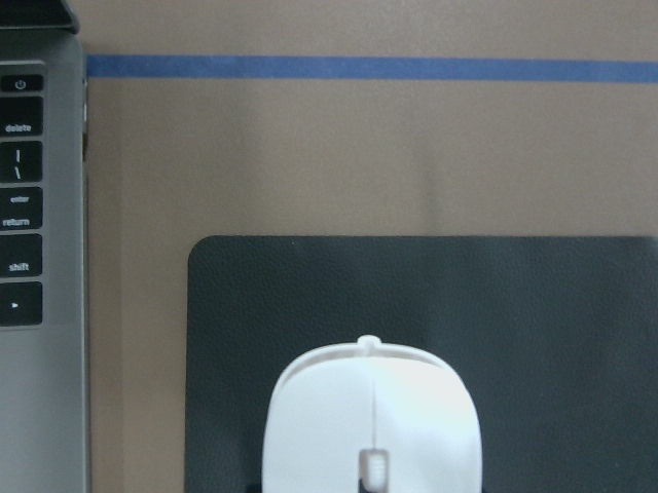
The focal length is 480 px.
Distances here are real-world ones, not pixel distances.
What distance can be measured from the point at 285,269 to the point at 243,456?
0.077 meters

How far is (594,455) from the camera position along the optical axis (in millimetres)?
197

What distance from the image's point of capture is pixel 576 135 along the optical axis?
0.680 feet

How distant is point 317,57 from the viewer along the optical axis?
20.5 centimetres

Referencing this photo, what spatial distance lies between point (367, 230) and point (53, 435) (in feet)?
0.479

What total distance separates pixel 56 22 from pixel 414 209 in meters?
0.163

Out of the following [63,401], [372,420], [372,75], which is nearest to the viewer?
[372,420]

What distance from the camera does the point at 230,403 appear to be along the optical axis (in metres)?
0.192

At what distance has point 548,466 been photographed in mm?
196

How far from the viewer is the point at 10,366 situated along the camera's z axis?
0.597 feet

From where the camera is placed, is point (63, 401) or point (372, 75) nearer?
point (63, 401)

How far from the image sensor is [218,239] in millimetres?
197

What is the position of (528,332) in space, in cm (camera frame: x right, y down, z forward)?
(8.4, 3.5, 20.0)

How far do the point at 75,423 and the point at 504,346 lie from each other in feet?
0.567

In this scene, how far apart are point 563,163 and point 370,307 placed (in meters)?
0.105

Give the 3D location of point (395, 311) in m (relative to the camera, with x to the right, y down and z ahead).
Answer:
(0.028, 0.026, 0.198)

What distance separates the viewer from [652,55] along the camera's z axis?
0.211m

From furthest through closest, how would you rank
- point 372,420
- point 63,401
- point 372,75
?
point 372,75 > point 63,401 > point 372,420

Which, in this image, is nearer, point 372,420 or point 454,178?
point 372,420

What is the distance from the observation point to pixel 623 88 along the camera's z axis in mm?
210

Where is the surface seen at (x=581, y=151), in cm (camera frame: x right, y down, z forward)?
(11.0, -4.2, 20.7)

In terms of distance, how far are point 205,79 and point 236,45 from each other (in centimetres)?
2.0

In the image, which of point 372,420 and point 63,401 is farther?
point 63,401
